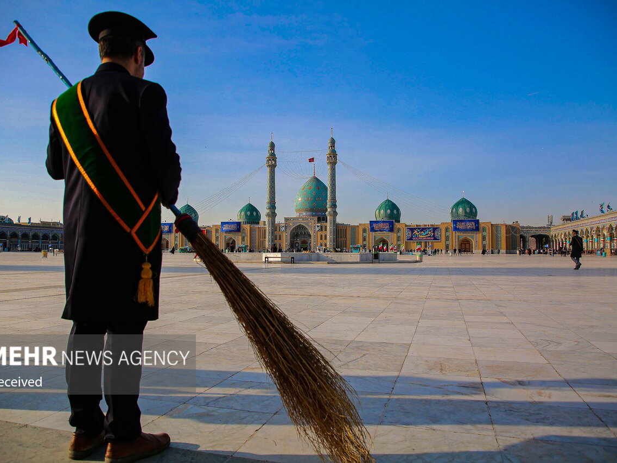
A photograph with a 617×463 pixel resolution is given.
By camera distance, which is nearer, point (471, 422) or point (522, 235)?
point (471, 422)

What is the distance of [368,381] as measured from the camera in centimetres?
246

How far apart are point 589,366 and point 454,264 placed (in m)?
20.0

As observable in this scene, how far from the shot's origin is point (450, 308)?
5.43m

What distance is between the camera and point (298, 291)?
7455mm

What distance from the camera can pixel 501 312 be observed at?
5.11 metres

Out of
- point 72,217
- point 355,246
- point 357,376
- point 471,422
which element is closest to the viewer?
point 72,217

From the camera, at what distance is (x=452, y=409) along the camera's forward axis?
2.05 metres

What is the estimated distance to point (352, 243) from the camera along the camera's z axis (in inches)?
2286

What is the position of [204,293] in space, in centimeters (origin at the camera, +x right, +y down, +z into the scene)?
(-173, 103, 708)

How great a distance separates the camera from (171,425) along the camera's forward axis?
185cm

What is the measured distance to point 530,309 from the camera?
534 cm

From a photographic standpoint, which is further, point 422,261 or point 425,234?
point 425,234

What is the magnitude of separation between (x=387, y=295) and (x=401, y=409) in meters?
4.98

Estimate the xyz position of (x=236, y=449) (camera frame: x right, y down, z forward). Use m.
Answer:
(-0.27, 0.82, 1.62)

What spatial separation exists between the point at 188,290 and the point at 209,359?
4997mm

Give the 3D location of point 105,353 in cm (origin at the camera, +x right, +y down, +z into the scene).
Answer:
(-76, 46, 160)

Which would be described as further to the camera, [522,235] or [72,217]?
[522,235]

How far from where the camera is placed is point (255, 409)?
2038mm

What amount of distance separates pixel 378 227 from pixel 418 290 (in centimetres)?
4879

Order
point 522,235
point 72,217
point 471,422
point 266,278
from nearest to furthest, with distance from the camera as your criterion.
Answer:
point 72,217, point 471,422, point 266,278, point 522,235

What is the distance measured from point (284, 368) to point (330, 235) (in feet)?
166

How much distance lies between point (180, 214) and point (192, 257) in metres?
35.3
